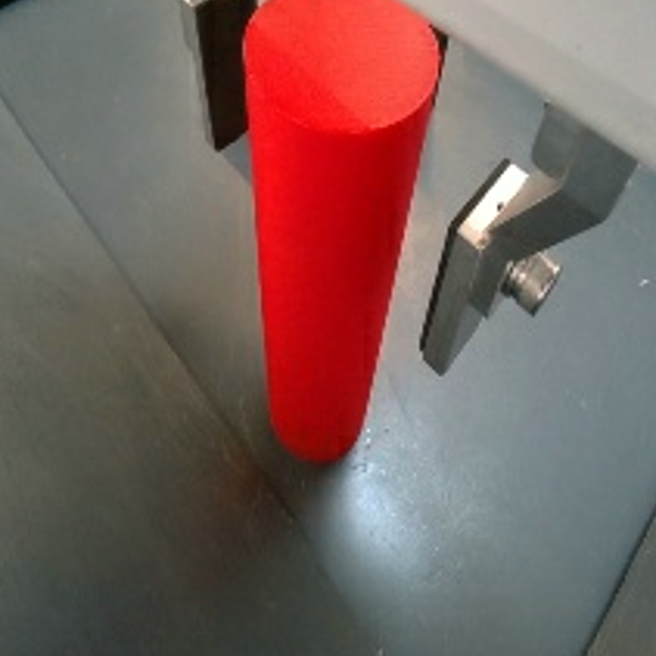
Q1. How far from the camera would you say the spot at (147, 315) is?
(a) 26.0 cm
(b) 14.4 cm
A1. a

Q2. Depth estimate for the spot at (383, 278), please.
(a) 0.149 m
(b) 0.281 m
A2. a

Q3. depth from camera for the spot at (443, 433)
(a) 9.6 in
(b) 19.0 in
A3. a

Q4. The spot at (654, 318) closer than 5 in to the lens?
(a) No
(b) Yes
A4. a

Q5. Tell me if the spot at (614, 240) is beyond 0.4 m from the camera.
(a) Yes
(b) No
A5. b

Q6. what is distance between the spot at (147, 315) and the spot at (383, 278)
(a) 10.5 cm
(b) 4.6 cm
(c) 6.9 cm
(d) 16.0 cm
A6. d

